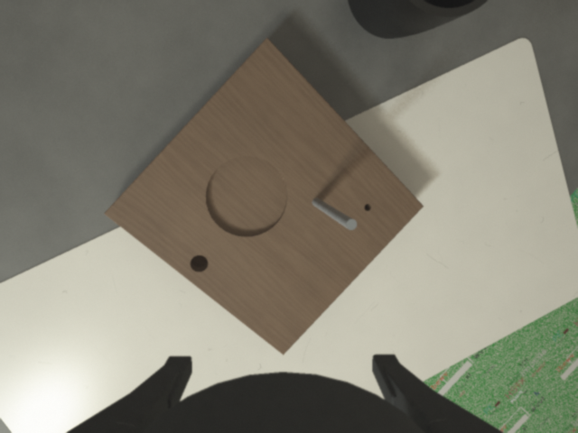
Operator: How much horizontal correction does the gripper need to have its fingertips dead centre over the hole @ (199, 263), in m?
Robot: about 0.033 metres
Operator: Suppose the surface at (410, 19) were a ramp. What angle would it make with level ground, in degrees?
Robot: about 89 deg
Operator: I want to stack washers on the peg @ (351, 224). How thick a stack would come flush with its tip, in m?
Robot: about 0.068 metres
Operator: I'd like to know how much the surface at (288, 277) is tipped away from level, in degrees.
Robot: about 0 deg
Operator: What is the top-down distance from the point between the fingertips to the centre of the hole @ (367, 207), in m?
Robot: about 0.086 metres
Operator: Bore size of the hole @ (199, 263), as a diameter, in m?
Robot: about 0.011 metres
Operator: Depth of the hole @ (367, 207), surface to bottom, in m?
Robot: about 0.007 metres
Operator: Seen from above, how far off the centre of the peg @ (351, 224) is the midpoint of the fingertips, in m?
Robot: about 0.058 metres
